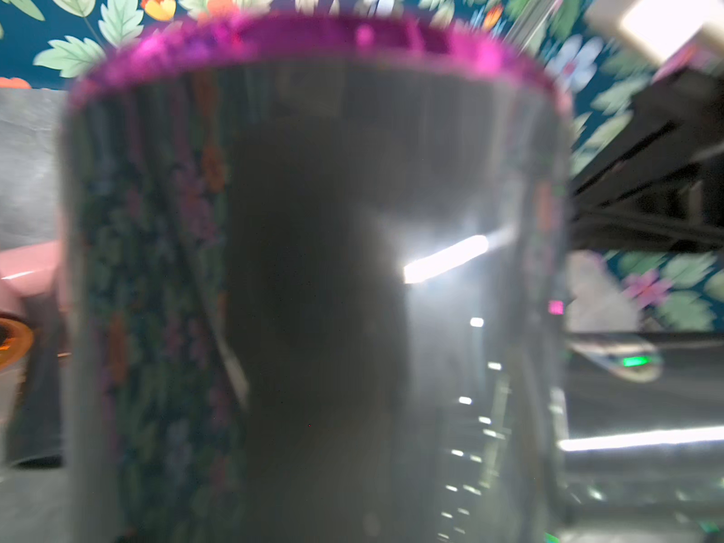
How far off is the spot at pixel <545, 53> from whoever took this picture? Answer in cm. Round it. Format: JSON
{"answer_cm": 66}
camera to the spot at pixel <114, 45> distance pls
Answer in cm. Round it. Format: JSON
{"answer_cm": 34}
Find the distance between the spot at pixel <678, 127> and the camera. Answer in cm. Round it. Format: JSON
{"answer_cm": 16}
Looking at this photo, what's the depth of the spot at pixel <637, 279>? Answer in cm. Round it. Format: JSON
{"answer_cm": 63}
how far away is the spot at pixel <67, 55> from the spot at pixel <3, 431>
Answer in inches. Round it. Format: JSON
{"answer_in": 16}
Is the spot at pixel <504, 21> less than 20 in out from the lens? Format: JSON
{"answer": false}
